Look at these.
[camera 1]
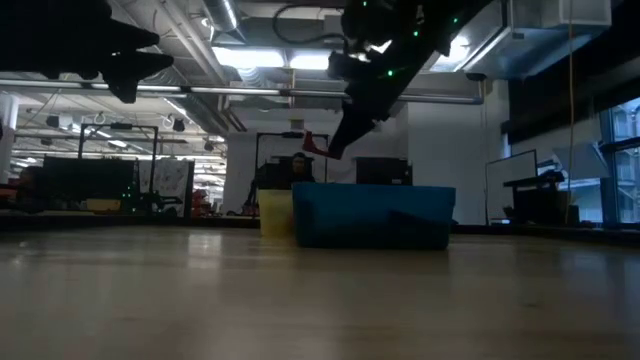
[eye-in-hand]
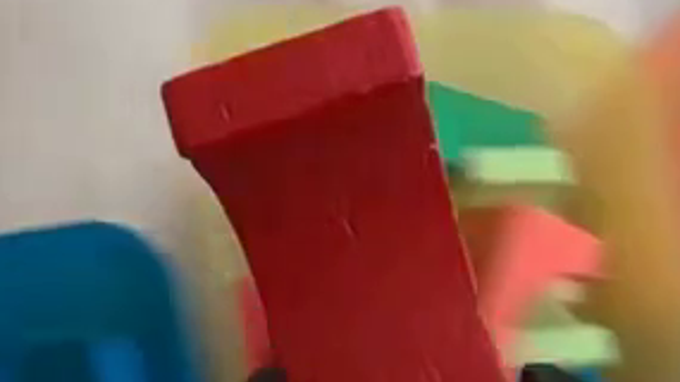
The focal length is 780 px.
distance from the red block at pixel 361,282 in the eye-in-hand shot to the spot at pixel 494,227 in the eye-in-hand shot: 11.1 centimeters
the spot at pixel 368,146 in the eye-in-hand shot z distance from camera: 9.4 centimeters
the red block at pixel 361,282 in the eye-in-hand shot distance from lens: 9.4 centimeters
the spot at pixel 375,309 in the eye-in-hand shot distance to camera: 9.3 centimeters
